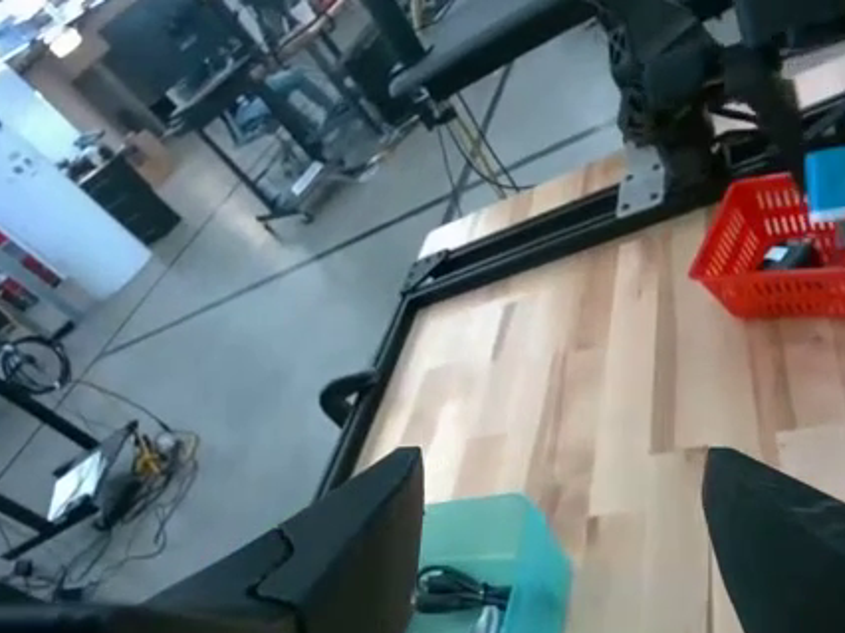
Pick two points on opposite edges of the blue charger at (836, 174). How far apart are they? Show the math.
True size ≈ 4.2 cm
Endpoints: (832, 148), (844, 220)
Size in the image = √((844 - 832)² + (220 - 148)²) = 73 px
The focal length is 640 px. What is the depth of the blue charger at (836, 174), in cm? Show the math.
Depth = focal length · true size / size in the image = 640 · 4.2 / 73 = 36.8 cm
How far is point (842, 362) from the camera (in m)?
0.45
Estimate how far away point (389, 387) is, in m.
0.71
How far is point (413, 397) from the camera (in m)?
0.68
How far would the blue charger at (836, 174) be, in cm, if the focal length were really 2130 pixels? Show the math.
Depth = focal length · true size / size in the image = 2130 · 4.2 / 73 = 122.5 cm
